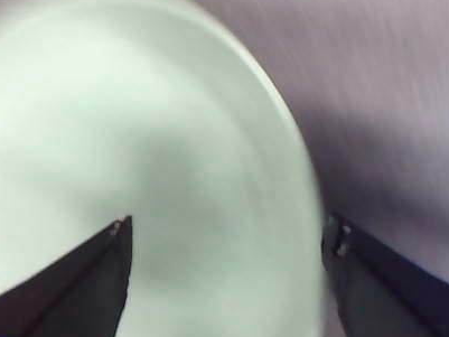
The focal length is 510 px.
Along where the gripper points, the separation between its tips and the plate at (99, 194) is 8.0 cm.
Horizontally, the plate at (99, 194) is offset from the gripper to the left.
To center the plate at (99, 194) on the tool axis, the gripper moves 5.6 cm to the left and 3.2 cm down.
